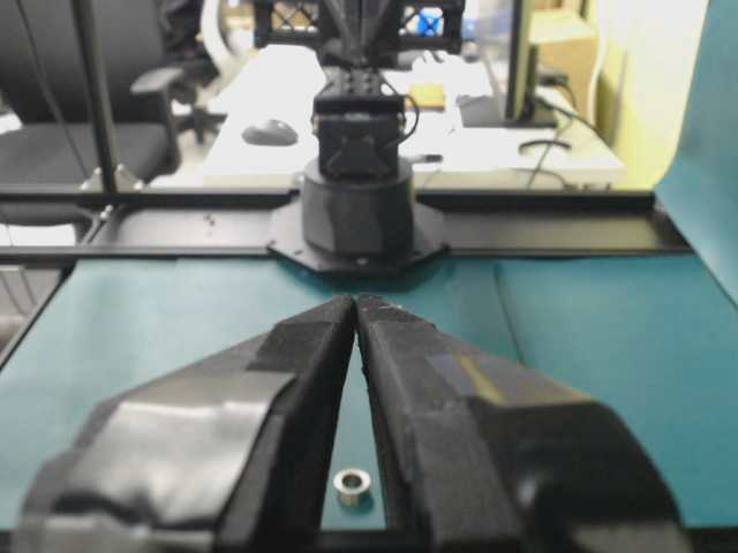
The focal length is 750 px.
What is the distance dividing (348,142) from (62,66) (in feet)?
4.606

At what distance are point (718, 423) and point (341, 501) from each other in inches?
12.28

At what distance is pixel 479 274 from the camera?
800 millimetres

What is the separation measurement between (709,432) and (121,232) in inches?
25.39

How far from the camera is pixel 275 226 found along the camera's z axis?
2.777 ft

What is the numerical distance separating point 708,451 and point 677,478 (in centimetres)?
4.6

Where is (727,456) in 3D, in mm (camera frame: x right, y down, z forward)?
(272, 127, 562)

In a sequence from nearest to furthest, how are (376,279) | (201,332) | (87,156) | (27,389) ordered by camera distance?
(27,389) → (201,332) → (376,279) → (87,156)

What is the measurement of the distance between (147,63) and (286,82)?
0.581m

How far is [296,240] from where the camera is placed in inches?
32.08

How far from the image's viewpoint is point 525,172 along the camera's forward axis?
1098 mm

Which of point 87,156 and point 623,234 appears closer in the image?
point 623,234

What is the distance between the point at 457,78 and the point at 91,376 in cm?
111.3

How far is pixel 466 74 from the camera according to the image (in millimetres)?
1562

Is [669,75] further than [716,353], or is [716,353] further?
[669,75]

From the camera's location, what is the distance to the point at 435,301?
74.9cm

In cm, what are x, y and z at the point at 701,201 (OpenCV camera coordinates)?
(37.4, -9.6, 83.2)

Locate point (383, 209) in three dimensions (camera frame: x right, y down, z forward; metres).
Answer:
(0.019, -0.078, 0.746)

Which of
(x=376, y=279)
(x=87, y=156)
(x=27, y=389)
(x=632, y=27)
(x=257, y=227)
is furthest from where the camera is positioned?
(x=632, y=27)

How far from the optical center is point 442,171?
1082 millimetres

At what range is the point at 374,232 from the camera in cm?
75.7

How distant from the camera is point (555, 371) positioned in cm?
65.2
